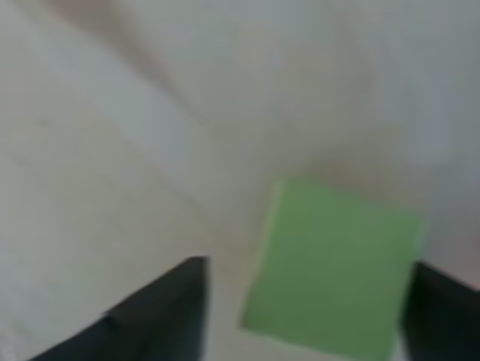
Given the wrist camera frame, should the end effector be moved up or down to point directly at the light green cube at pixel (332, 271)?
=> Up.
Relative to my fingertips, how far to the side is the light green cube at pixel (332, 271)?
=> Right 0.003 meters.
